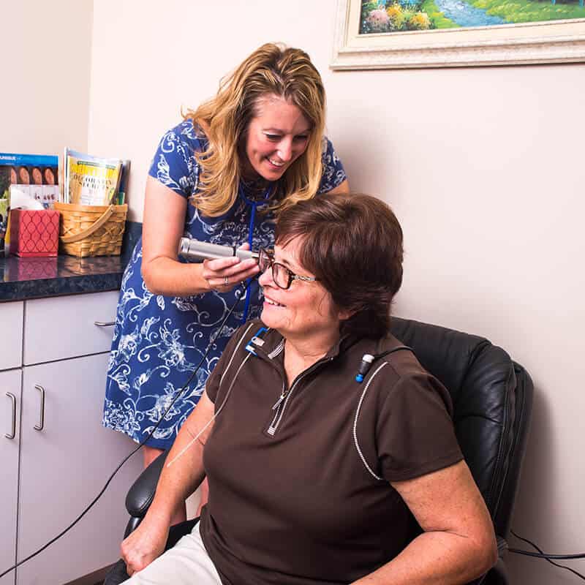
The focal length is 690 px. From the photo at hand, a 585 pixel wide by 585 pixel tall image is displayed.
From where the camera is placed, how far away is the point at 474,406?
1361 mm

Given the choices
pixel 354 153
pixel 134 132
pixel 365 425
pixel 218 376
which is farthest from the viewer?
pixel 134 132

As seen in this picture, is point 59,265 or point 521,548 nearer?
point 521,548

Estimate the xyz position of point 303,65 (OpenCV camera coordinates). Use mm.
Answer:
(26, -520, 1582)

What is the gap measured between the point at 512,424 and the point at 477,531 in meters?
0.30

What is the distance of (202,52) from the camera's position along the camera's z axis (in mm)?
2232

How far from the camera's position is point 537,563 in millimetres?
1643

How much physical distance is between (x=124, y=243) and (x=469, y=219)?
1320mm

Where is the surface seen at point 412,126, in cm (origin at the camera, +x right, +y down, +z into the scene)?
(31, -42, 176)

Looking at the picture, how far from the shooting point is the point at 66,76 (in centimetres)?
251

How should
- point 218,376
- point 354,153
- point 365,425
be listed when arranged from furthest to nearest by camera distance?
point 354,153
point 218,376
point 365,425

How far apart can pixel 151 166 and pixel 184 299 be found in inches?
13.5

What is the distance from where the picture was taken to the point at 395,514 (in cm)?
120

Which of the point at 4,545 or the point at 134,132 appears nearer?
the point at 4,545

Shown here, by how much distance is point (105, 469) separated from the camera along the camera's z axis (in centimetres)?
220

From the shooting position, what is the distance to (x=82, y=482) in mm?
2145

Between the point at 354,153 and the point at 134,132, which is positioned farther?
the point at 134,132

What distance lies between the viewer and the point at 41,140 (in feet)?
8.12

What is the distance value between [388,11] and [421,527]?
1.25m

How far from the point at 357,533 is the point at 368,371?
279 mm

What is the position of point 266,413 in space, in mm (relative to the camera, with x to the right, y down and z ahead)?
(-49, 227, 1297)

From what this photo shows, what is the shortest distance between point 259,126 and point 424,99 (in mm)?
452

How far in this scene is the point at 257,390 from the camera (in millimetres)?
1350
